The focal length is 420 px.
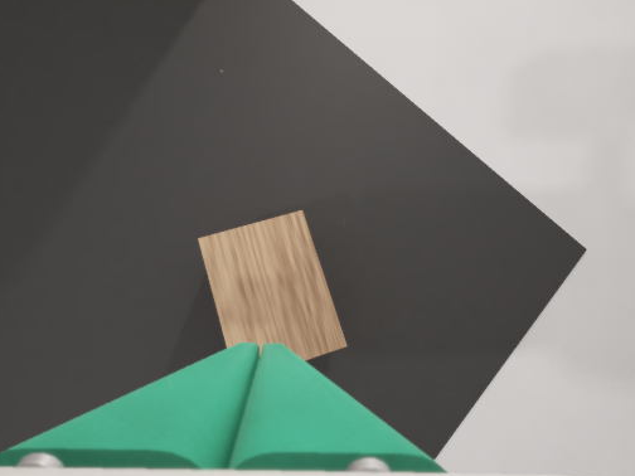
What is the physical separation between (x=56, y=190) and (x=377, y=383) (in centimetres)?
15.0

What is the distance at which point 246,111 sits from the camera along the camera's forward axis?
0.618 ft

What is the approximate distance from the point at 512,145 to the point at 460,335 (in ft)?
0.310

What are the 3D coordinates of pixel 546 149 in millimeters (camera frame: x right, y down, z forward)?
(109, -42, 201)

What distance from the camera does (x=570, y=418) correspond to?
0.169 m

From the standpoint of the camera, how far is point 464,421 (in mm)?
164

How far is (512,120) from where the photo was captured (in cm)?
20.3

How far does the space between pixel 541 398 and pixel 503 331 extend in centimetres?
2.9

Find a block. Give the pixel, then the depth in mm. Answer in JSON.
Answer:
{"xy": [272, 286], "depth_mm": 137}

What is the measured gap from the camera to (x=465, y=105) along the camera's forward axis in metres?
0.203

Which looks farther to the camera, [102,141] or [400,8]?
[400,8]

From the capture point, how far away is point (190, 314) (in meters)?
0.163

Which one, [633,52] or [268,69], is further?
[633,52]

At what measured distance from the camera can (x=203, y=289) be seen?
166mm

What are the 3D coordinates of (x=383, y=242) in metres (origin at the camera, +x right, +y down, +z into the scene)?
(0.028, 0.002, 0.179)

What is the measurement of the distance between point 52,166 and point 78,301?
5.8 cm

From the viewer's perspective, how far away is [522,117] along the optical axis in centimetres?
20.4

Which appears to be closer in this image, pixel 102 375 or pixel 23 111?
pixel 102 375
